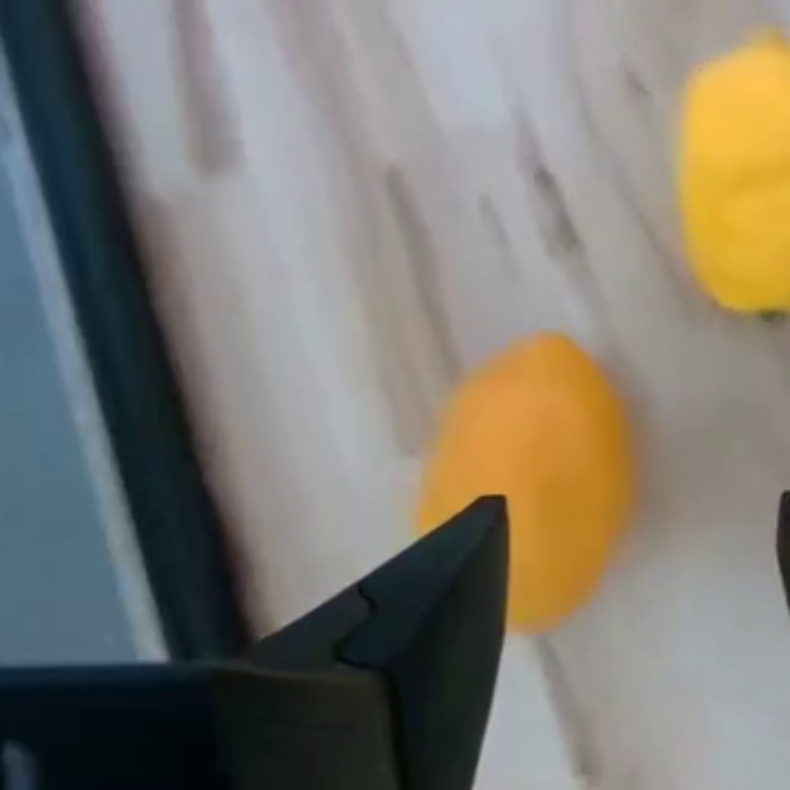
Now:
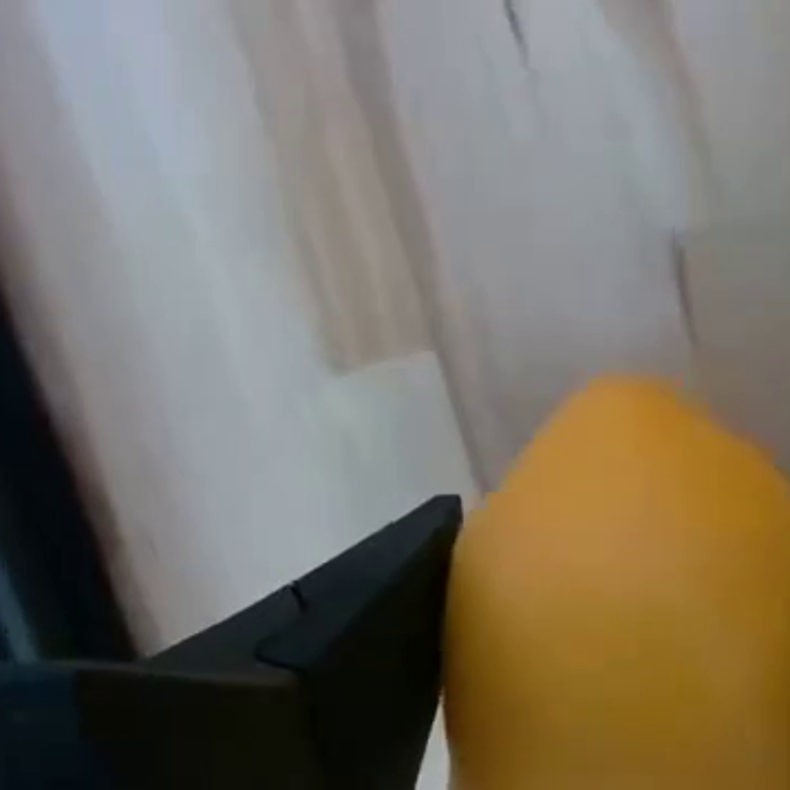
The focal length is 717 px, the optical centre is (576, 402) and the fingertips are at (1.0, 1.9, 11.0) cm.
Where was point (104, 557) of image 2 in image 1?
[236, 579]
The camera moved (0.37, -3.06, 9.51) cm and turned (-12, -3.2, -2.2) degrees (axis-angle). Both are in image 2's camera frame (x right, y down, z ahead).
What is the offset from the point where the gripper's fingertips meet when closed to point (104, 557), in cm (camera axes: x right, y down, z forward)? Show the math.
Same point in image 1: (236, 579)
Lens distortion: small
With the camera's turn undone = (236, 579) rotated by (12, 3.2, 2.2) degrees = (289, 411)
Disparity in x = 289 − 104 = 185 px
Pixels from centre = 289 − 576 = -287 px
Depth = (focal length × move right − pixels from centre × move ahead) ÷ disparity = (717 × 0.37 − (-287) × 9.51) ÷ 185 = (265.29 − (-2729.37)) ÷ 185 = 2994.66 ÷ 185 = 16.2 cm
Right of the camera = (x − centre x) × depth ÷ focal length = (104 − 576) × 16.2 ÷ 717 = -10.7 cm
Down from the camera = (y − centre y) × depth ÷ focal length = (557 − 402) × 16.2 ÷ 717 = 3.5 cm
Offset = (right, down, depth) − fingertips = (-10.7, 3.5, 16.2) − (1.0, 1.9, 11.0) = (-11.7, 1.6, 5.2) cm
Between the fingers? no
